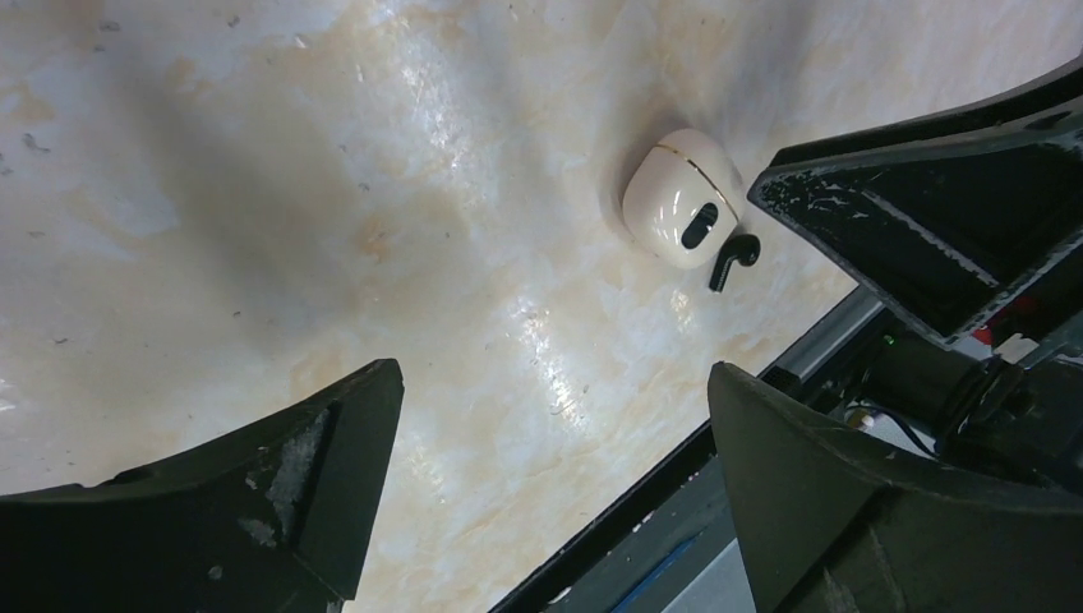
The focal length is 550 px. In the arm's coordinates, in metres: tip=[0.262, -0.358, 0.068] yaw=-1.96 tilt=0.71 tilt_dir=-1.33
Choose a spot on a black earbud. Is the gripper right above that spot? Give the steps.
Black earbud: at (742, 254)
Going straight down, the gripper lands at: (461, 304)
Gap right in the image ≈ 0.141 m
Gap up in the image ≈ -0.011 m (measured parallel to the ground, though from here the point appears above the landing spot)
Image right, in the arm's axes = (cos(yaw), sin(yaw)) = (cos(-1.96), sin(-1.96)) = (-0.379, -0.925)
Image up, in the arm's axes = (-sin(yaw), cos(yaw)) = (0.925, -0.379)
Move = gap right * image right + gap up * image up = 0.141 * (-0.379, -0.925) + (-0.011) * (0.925, -0.379) = (-0.064, -0.126) m
New position = tip + move = (0.262, -0.358) + (-0.064, -0.126) = (0.198, -0.484) m
Distance to move = sqrt((-0.064)^2 + (-0.126)^2) = 0.141 m
Lined up (within 0.02 m)? 0.141 >= 0.02, so no
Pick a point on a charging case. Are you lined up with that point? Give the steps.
Charging case: at (682, 204)
Going straight down, the gripper lands at: (461, 304)
Gap right in the image ≈ 0.080 m
Gap up in the image ≈ 0.027 m
Image right, in the arm's axes = (cos(yaw), sin(yaw)) = (cos(-1.96), sin(-1.96)) = (-0.379, -0.925)
Image up, in the arm's axes = (-sin(yaw), cos(yaw)) = (0.925, -0.379)
Move = gap right * image right + gap up * image up = 0.080 * (-0.379, -0.925) + 0.027 * (0.925, -0.379) = (-0.005, -0.084) m
New position = tip + move = (0.262, -0.358) + (-0.005, -0.084) = (0.257, -0.442) m
Distance to move = sqrt((-0.005)^2 + (-0.084)^2) = 0.084 m
Lined up (within 0.02 m)? 0.084 >= 0.02, so no
